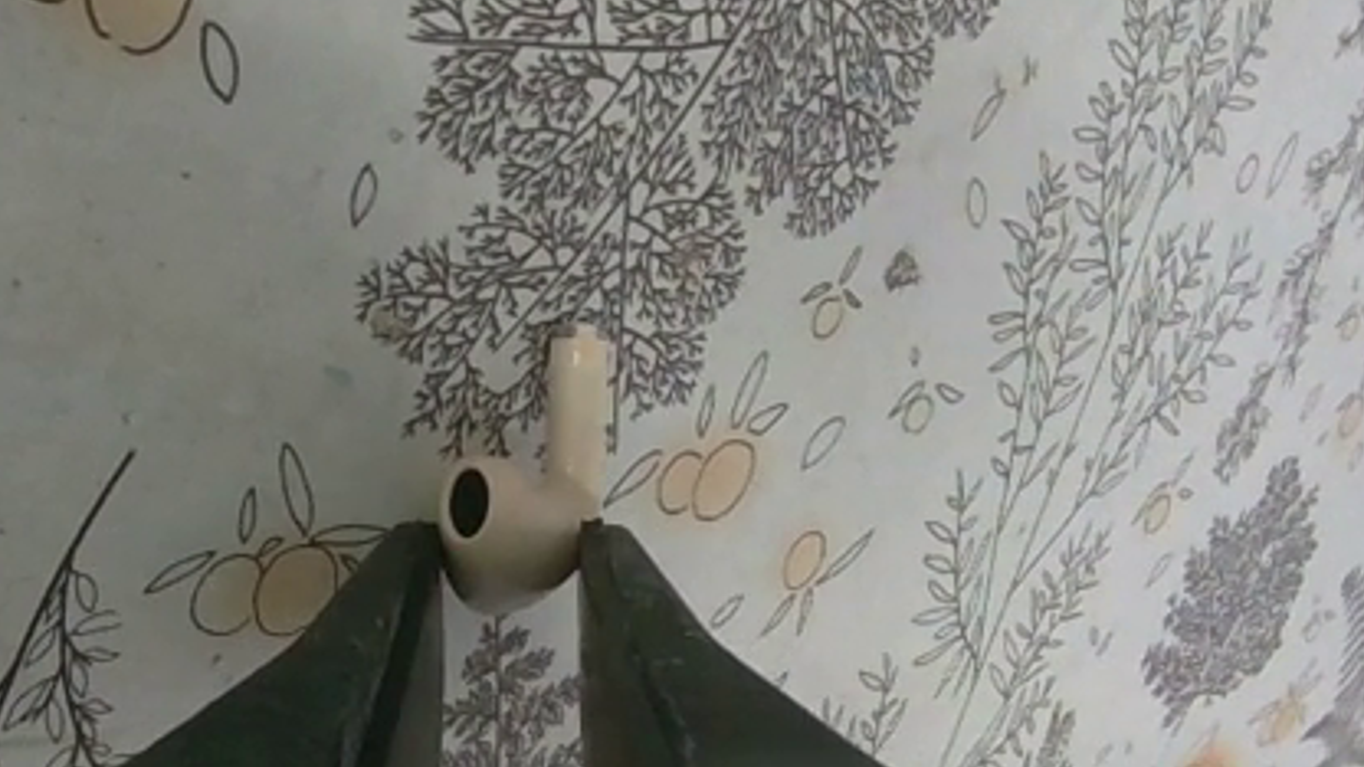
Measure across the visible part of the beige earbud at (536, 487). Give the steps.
True size ≈ 2.7 cm
Opposite edges: (456, 586), (612, 395)
Apparent size = √((612 − 456)² + (586 − 395)²) = 247 px
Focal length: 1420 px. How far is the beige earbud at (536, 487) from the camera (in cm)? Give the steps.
Depth = focal length × true size ÷ apparent size = 1420 × 2.7 ÷ 247 = 15.5 cm
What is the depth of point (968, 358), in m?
0.203
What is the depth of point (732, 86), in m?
0.157
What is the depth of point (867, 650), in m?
0.212
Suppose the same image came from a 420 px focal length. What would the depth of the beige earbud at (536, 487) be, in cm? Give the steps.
Depth = focal length × true size ÷ apparent size = 420 × 2.7 ÷ 247 = 4.6 cm
